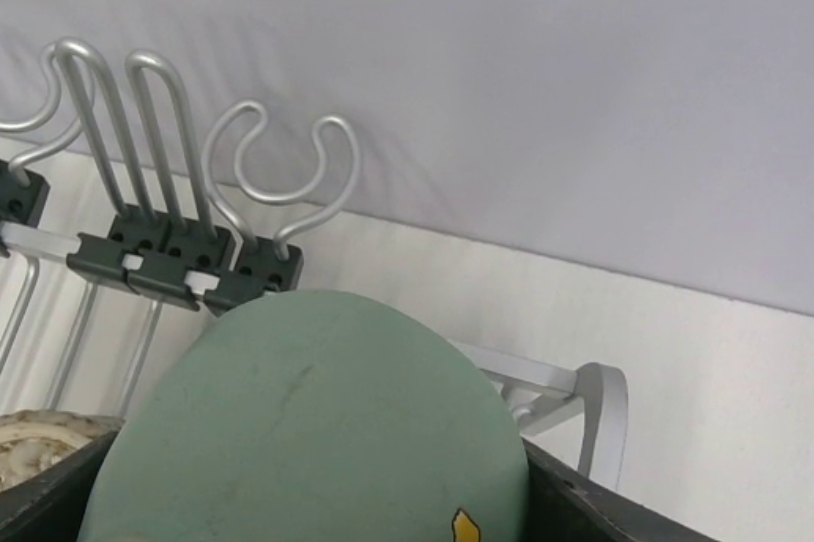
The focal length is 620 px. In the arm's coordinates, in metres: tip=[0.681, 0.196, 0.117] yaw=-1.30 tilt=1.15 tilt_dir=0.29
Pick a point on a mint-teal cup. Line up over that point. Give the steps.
Mint-teal cup: at (315, 468)
Going straight down, the gripper lands at: (315, 446)
Offset right in the image: about 0.004 m
Offset up in the image: about -0.012 m
Image right, in the arm's axes = (cos(yaw), sin(yaw)) = (cos(-1.30), sin(-1.30)) = (0.267, -0.964)
Image up, in the arm's axes = (-sin(yaw), cos(yaw)) = (0.964, 0.267)
Move = offset right * image right + offset up * image up = 0.004 * (0.267, -0.964) + (-0.012) * (0.964, 0.267) = (-0.011, -0.007) m
Target = tip + move = (0.681, 0.196) + (-0.011, -0.007) = (0.670, 0.189) m
Length of the move = sqrt((-0.011)^2 + (-0.007)^2) = 0.013 m
Already lined up (within 0.02 m)? 0.013 < 0.02, so yes
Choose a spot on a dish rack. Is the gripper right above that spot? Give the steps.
Dish rack: at (586, 402)
Going straight down, the gripper lands at: (315, 446)
Offset right in the image: about 0.067 m
Offset up in the image: about 0.010 m
Image right, in the arm's axes = (cos(yaw), sin(yaw)) = (cos(-1.30), sin(-1.30)) = (0.267, -0.964)
Image up, in the arm's axes = (-sin(yaw), cos(yaw)) = (0.964, 0.267)
Move = offset right * image right + offset up * image up = 0.067 * (0.267, -0.964) + 0.010 * (0.964, 0.267) = (0.028, -0.062) m
Target = tip + move = (0.681, 0.196) + (0.028, -0.062) = (0.709, 0.134) m
Length of the move = sqrt(0.028^2 + (-0.062)^2) = 0.068 m
Lined up (within 0.02 m)? 0.068 >= 0.02, so no
